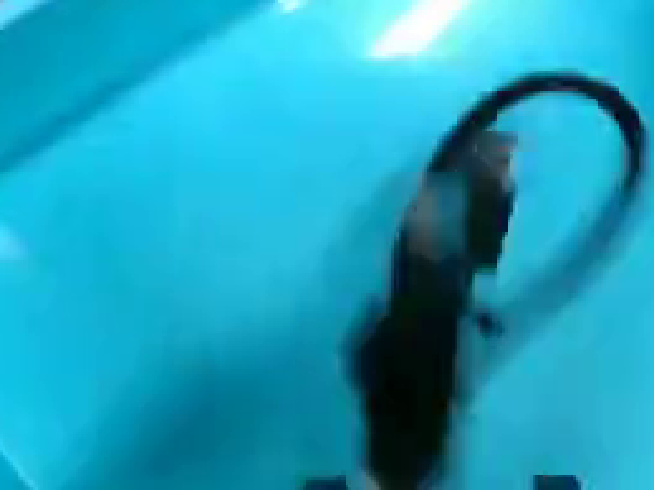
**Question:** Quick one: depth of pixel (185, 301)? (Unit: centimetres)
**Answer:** Around 27.3 centimetres.

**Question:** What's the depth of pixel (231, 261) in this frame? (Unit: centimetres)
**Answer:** Its depth is about 27.0 centimetres.

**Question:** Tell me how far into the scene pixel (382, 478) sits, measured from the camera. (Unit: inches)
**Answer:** 10.9 inches.

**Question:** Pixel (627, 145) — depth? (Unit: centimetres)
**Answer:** About 25.5 centimetres.

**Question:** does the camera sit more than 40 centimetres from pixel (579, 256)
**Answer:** No

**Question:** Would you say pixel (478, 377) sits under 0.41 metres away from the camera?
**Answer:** Yes

